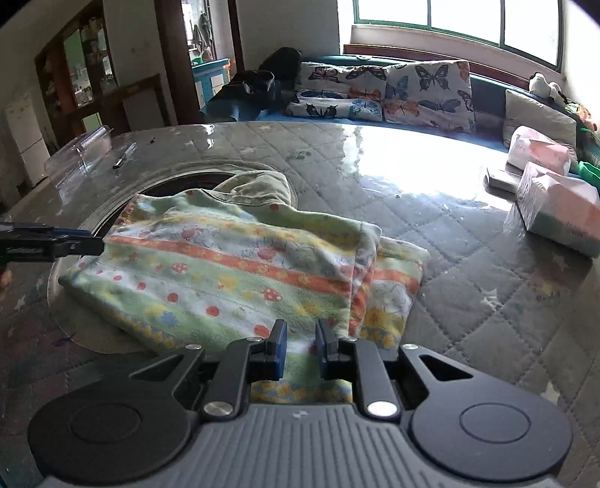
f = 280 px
[INFO] camera depth of the surface at (498, 115): 1305mm
[INFO] camera depth of the surface at (291, 183): 324mm
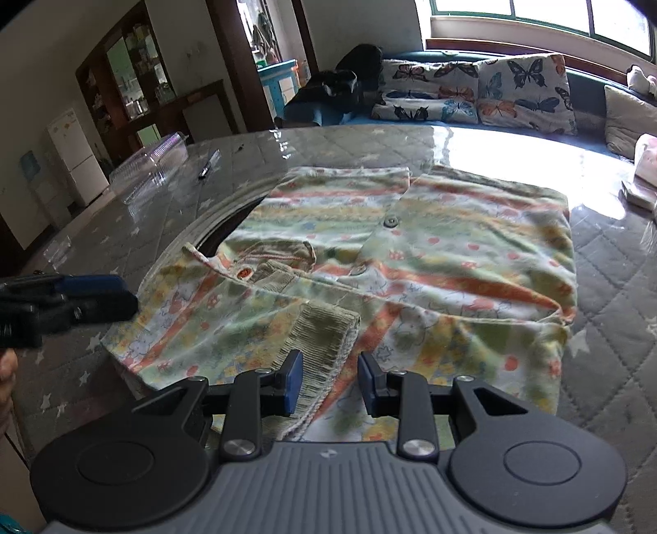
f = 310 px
[INFO] camera depth of the surface at (204, 78): 2209mm
[INFO] camera depth of the surface at (378, 78): 1536mm
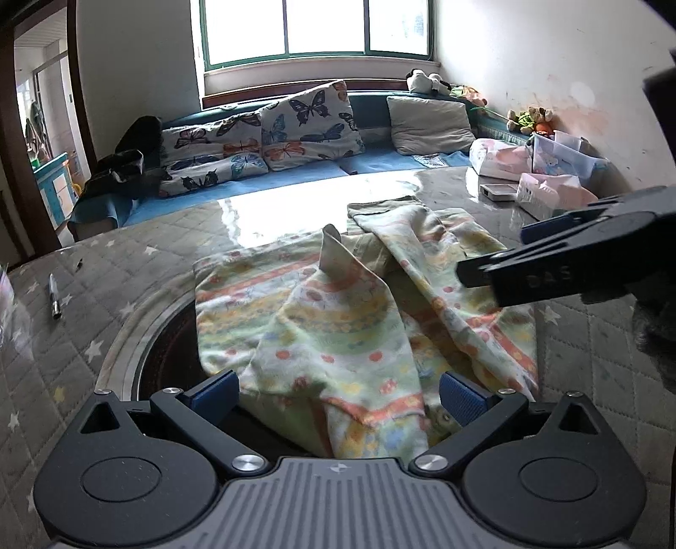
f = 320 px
[INFO] camera depth of the surface at (293, 86): 1844mm
[INFO] camera depth of the surface at (140, 321): 268mm
